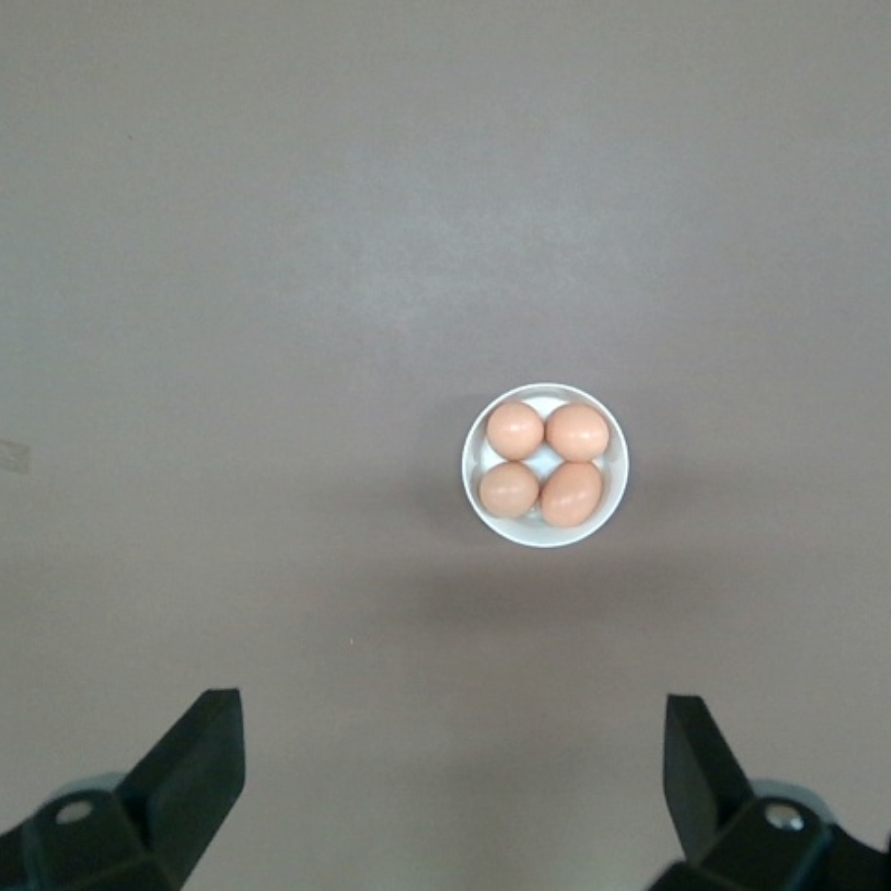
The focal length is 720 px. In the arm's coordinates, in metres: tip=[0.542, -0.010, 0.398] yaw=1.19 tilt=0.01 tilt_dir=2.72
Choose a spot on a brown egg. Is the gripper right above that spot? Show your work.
Brown egg: pixel (570, 496)
Where the gripper would land: (487, 476)
Offset right in the picture ≈ 0.059 m
Offset up in the picture ≈ -0.014 m
Picture right, in the arm's axes = (cos(yaw), sin(yaw)) = (cos(1.19), sin(1.19)) = (0.372, 0.928)
Picture up, in the arm's axes = (-sin(yaw), cos(yaw)) = (-0.928, 0.372)
Move = offset right * picture right + offset up * picture up = 0.059 * (0.372, 0.928) + (-0.014) * (-0.928, 0.372) = (0.035, 0.050) m
New position = tip + move = (0.542, -0.010) + (0.035, 0.050) = (0.577, 0.040) m
Distance to move = sqrt(0.035^2 + 0.050^2) = 0.061 m
Lined up (within 0.02 m)? 0.061 >= 0.02, so no
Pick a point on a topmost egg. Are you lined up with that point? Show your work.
Topmost egg: pixel (574, 427)
Where the gripper would land: (487, 476)
Offset right in the picture ≈ 0.063 m
Offset up in the picture ≈ 0.035 m
Picture right, in the arm's axes = (cos(yaw), sin(yaw)) = (cos(1.19), sin(1.19)) = (0.372, 0.928)
Picture up, in the arm's axes = (-sin(yaw), cos(yaw)) = (-0.928, 0.372)
Move = offset right * picture right + offset up * picture up = 0.063 * (0.372, 0.928) + 0.035 * (-0.928, 0.372) = (-0.009, 0.071) m
New position = tip + move = (0.542, -0.010) + (-0.009, 0.071) = (0.533, 0.061) m
Distance to move = sqrt((-0.009)^2 + 0.071^2) = 0.072 m
Lined up (within 0.02 m)? 0.072 >= 0.02, so no
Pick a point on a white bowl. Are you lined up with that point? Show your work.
White bowl: pixel (529, 529)
Where the gripper would land: (487, 476)
Offset right in the picture ≈ 0.031 m
Offset up in the picture ≈ -0.042 m
Picture right, in the arm's axes = (cos(yaw), sin(yaw)) = (cos(1.19), sin(1.19)) = (0.372, 0.928)
Picture up, in the arm's axes = (-sin(yaw), cos(yaw)) = (-0.928, 0.372)
Move = offset right * picture right + offset up * picture up = 0.031 * (0.372, 0.928) + (-0.042) * (-0.928, 0.372) = (0.051, 0.013) m
New position = tip + move = (0.542, -0.010) + (0.051, 0.013) = (0.593, 0.003) m
Distance to move = sqrt(0.051^2 + 0.013^2) = 0.053 m
Lined up (within 0.02 m)? 0.053 >= 0.02, so no
